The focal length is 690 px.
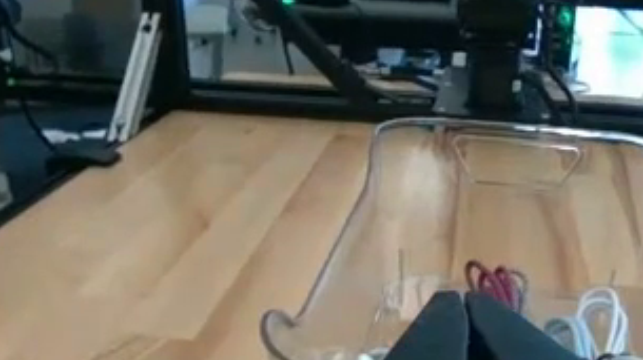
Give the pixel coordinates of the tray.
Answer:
(374, 188)

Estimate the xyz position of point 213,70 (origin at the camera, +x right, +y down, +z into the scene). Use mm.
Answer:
(-133, -138, 902)

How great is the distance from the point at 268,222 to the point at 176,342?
15.7 centimetres

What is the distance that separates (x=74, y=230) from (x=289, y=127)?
28.0 cm

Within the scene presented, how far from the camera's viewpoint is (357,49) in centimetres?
111.0

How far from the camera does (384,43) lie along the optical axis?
1102 millimetres

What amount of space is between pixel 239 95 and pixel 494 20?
0.30m

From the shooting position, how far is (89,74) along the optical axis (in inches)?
34.60

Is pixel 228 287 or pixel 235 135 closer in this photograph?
pixel 228 287

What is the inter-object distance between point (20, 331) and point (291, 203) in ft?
0.74

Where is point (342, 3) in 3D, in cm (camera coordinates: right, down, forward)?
(3.7, -27.8, 109.9)

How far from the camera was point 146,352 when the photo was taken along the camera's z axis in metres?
0.39

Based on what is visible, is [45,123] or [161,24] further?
[45,123]

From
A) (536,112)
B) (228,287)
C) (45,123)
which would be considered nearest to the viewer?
(228,287)

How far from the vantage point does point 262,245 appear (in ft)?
1.65

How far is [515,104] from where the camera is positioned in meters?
0.71

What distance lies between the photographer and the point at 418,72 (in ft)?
2.89

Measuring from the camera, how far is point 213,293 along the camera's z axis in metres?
0.45
